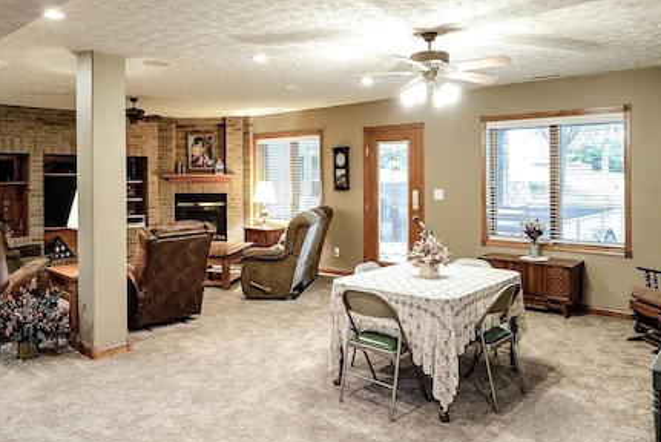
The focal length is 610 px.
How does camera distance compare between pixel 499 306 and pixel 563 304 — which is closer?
pixel 499 306

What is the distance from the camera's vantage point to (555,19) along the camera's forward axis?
4327 millimetres

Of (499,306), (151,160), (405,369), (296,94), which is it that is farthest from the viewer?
(151,160)

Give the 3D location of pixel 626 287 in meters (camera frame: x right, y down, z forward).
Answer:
(3.07, 0.70, 6.43)

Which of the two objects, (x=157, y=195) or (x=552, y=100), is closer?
(x=552, y=100)

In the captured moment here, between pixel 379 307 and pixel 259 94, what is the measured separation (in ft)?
15.3

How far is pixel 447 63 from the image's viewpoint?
452 cm

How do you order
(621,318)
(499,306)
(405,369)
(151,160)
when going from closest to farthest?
(499,306)
(405,369)
(621,318)
(151,160)

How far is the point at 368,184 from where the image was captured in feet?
28.3

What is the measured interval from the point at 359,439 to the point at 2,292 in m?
3.67

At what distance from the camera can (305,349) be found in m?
5.22

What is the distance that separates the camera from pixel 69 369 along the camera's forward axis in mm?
4658

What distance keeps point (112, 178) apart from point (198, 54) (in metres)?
1.28

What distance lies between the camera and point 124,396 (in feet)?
13.3

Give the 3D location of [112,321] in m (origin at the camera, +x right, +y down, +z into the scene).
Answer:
(-1.83, 0.85, 5.07)

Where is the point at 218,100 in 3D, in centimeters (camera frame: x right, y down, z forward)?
(-148, -158, 815)

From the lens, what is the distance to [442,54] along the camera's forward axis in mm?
4418

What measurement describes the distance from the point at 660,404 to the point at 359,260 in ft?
19.5

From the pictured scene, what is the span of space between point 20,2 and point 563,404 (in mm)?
3805

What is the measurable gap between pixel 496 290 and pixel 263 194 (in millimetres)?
5821

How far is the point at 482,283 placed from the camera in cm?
416

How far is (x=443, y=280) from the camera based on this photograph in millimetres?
4277

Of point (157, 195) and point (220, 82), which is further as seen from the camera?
point (157, 195)
